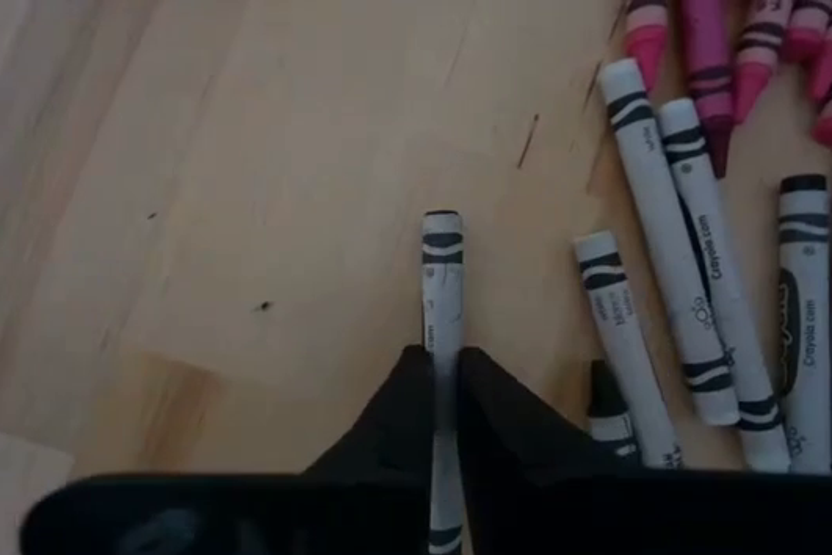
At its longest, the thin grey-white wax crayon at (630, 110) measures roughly 8.3 cm.
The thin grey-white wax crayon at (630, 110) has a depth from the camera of 11.1 cm.
